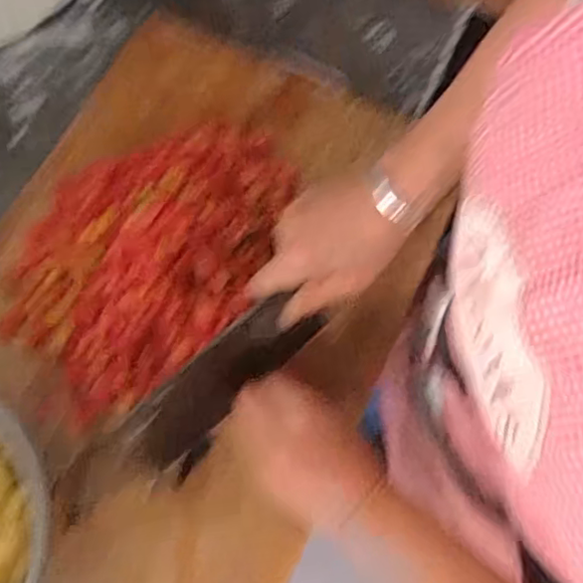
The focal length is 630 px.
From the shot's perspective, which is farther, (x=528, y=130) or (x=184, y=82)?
(x=184, y=82)

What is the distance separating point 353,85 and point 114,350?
1.211 feet

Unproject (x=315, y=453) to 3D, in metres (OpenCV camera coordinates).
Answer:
(0.015, 0.111, 0.435)

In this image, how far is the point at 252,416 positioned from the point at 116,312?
0.153 metres

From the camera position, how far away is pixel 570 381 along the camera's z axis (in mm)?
245

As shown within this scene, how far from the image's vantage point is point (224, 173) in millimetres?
576

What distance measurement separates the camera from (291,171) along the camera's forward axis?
1.955 feet

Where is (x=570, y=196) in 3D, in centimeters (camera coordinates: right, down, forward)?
(10.8, -3.7, 25.4)

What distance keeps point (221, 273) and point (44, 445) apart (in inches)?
8.00

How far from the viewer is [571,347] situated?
0.795ft

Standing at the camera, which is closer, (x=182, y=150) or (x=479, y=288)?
(x=479, y=288)

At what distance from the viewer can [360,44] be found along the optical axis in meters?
0.689

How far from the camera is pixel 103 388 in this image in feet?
1.679

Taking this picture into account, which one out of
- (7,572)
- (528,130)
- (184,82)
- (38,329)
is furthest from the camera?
(184,82)

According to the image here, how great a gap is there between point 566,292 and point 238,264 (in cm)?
34.8

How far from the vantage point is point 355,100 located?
646 millimetres

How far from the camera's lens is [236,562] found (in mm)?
481

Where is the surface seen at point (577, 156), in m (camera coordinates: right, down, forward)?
(0.112, -0.053, 0.256)

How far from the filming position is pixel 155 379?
52.0 centimetres

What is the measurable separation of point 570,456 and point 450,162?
0.228 m

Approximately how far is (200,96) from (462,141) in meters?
0.316

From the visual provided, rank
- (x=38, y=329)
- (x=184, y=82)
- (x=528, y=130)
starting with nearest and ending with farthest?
(x=528, y=130) < (x=38, y=329) < (x=184, y=82)

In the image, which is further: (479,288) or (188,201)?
(188,201)
